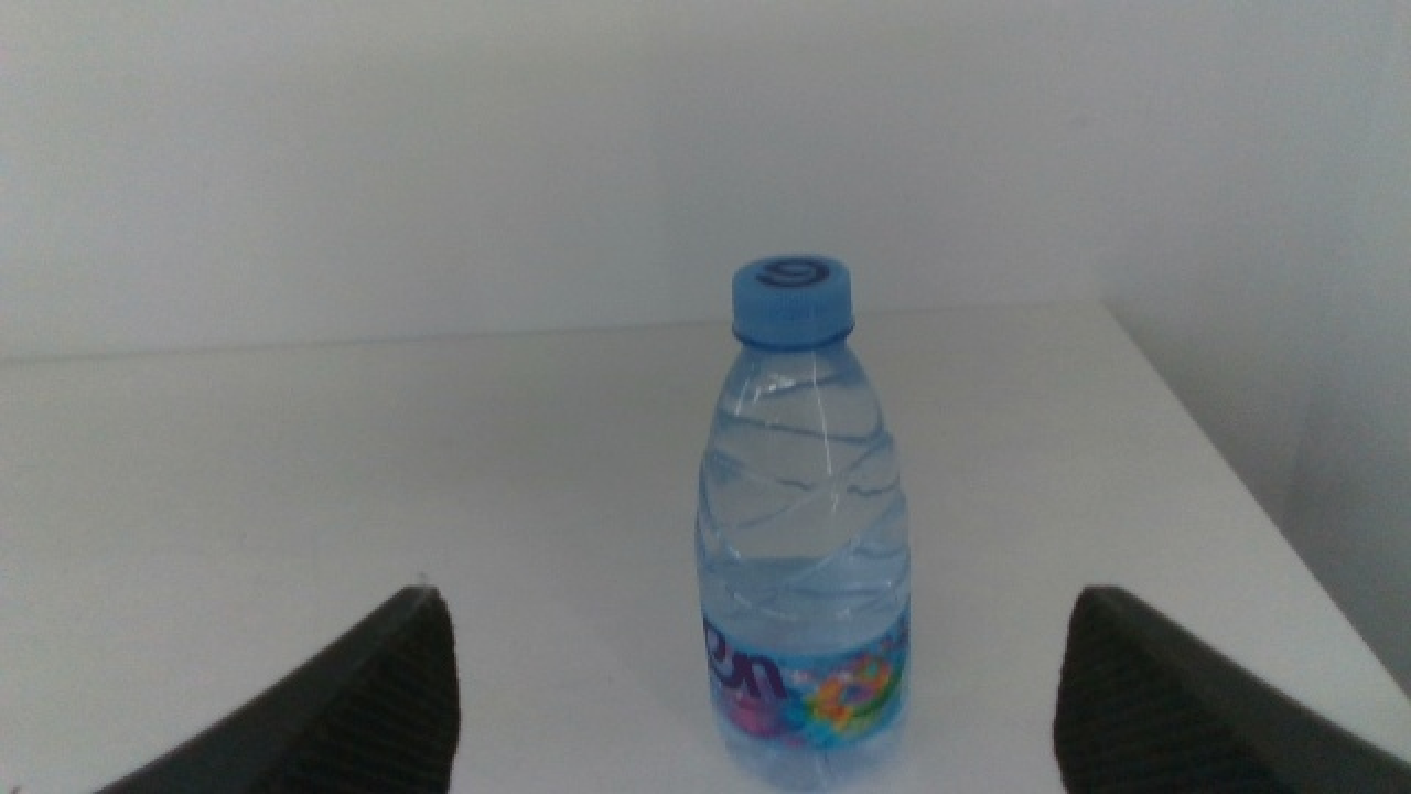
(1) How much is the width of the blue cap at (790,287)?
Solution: Something like 2.9 cm.
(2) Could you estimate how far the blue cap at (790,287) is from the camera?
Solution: Depth: 24.8 cm.
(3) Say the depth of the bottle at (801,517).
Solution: About 26.8 cm.
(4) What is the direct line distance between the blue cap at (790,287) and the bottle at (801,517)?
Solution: They're about 6.3 cm apart.
